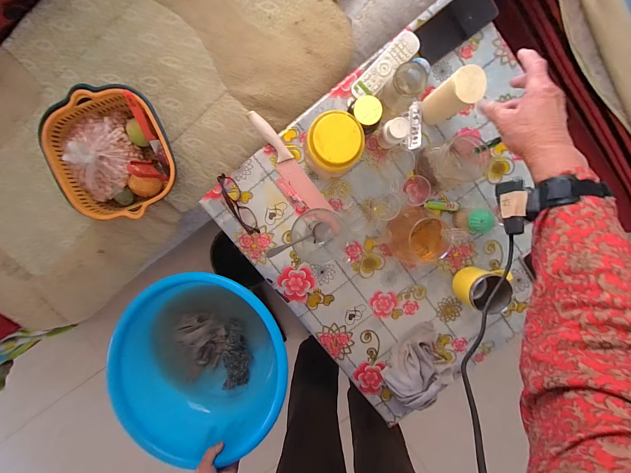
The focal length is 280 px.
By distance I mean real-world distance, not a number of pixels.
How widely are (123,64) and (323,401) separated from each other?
0.95 metres

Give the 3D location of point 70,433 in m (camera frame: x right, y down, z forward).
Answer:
(-1.209, 0.975, 1.379)

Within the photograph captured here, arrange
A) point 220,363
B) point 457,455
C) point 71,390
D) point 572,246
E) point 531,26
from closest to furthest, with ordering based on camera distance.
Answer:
point 572,246 → point 220,363 → point 531,26 → point 457,455 → point 71,390

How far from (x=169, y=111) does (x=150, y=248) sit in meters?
0.38

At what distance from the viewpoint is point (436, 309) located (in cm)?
64.1

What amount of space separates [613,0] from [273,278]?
1026 millimetres

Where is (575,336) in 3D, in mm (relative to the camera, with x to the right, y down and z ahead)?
(239, 92, 261)

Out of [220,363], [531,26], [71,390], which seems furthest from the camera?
[71,390]

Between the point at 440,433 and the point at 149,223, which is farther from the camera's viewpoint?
the point at 440,433

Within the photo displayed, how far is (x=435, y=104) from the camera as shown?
56.6 cm

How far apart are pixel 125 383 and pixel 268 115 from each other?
660 millimetres

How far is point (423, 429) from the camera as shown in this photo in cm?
120.7

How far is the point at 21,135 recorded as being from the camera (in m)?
0.64

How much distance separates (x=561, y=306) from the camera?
0.961ft

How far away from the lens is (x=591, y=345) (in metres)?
0.25

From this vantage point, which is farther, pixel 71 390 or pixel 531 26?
pixel 71 390

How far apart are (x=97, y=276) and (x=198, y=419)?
0.45 metres

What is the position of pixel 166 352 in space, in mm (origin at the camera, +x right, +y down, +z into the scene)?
(-353, 275, 667)

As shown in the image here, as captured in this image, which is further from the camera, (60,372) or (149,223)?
(60,372)

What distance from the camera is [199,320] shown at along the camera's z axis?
2.204 feet

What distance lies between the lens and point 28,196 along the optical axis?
62.3 cm

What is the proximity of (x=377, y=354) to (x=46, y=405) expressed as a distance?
4.879ft

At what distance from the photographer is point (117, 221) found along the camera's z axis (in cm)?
68.3
